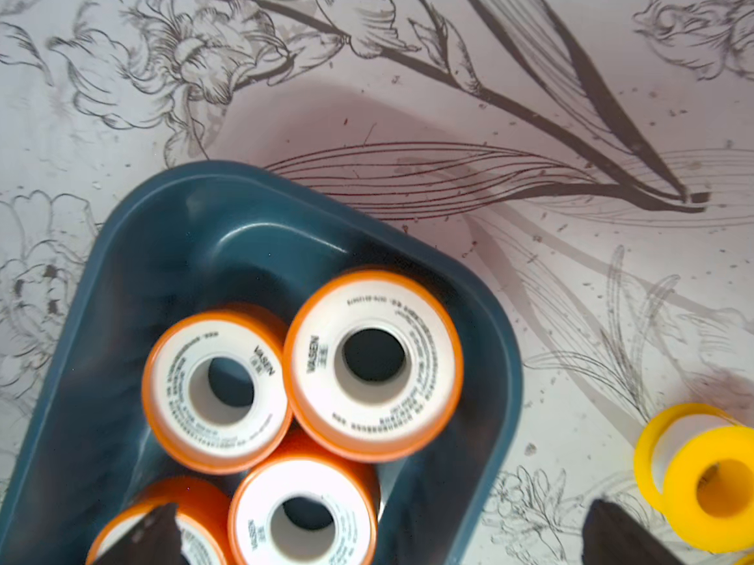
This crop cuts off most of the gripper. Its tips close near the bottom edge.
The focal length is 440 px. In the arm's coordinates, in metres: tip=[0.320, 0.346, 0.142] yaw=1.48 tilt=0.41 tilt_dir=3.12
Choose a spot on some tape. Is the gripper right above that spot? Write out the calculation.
Tape: at (374, 420)
Where the gripper would land: (391, 405)
Gap right in the image ≈ -0.007 m
Gap up in the image ≈ -0.007 m
Image right, in the arm's axes = (cos(yaw), sin(yaw)) = (cos(1.48), sin(1.48)) = (0.091, 0.996)
Image up, in the arm's axes = (-sin(yaw), cos(yaw)) = (-0.996, 0.091)
Move = gap right * image right + gap up * image up = -0.007 * (0.091, 0.996) + (-0.007) * (-0.996, 0.091) = (0.006, -0.008) m
Goal = tip + move = (0.320, 0.346) + (0.006, -0.008) = (0.326, 0.338) m
Length of the move = sqrt(0.006^2 + (-0.008)^2) = 0.010 m
Lined up (within 0.02 m)? 0.010 < 0.02, so yes
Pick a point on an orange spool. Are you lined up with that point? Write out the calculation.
Orange spool: at (304, 564)
Where the gripper would land: (391, 405)
Gap right in the image ≈ -0.037 m
Gap up in the image ≈ -0.069 m
Image right, in the arm's axes = (cos(yaw), sin(yaw)) = (cos(1.48), sin(1.48)) = (0.091, 0.996)
Image up, in the arm's axes = (-sin(yaw), cos(yaw)) = (-0.996, 0.091)
Move = gap right * image right + gap up * image up = -0.037 * (0.091, 0.996) + (-0.069) * (-0.996, 0.091) = (0.065, -0.043) m
Goal = tip + move = (0.320, 0.346) + (0.065, -0.043) = (0.385, 0.303) m
Length of the move = sqrt(0.065^2 + (-0.043)^2) = 0.078 m
Lined up (within 0.02 m)? 0.078 >= 0.02, so no
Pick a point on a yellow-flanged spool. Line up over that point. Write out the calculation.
Yellow-flanged spool: at (712, 469)
Where the gripper would land: (391, 405)
Gap right in the image ≈ 0.153 m
Gap up in the image ≈ -0.037 m
Image right, in the arm's axes = (cos(yaw), sin(yaw)) = (cos(1.48), sin(1.48)) = (0.091, 0.996)
Image up, in the arm's axes = (-sin(yaw), cos(yaw)) = (-0.996, 0.091)
Move = gap right * image right + gap up * image up = 0.153 * (0.091, 0.996) + (-0.037) * (-0.996, 0.091) = (0.051, 0.149) m
Goal = tip + move = (0.320, 0.346) + (0.051, 0.149) = (0.371, 0.495) m
Length of the move = sqrt(0.051^2 + 0.149^2) = 0.157 m
Lined up before moving (within 0.02 m)? 0.157 >= 0.02, so no
